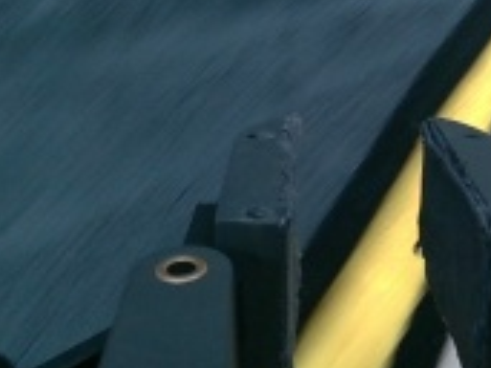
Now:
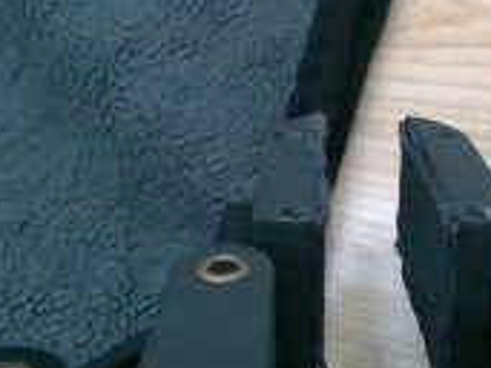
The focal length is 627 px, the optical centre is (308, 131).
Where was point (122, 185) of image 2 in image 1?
[324, 115]
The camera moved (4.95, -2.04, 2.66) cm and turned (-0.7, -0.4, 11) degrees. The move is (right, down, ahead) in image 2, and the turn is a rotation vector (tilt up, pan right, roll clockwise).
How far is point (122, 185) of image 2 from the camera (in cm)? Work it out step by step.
In image 1: (324, 115)
Lens distortion: small
Without the rotation = (324, 115) rotated by (0.7, 0.4, -11) degrees = (324, 104)
Disparity in x = 324 - 122 = 202 px
Pixels from centre = 324 - 308 = 16 px
Depth = (focal length · move right - pixels from centre · move ahead) / disparity = (627 · 4.95 - 16 · 2.66) / 202 = (3103.65 - 42.56) / 202 = 3061.09 / 202 = 15.2 cm
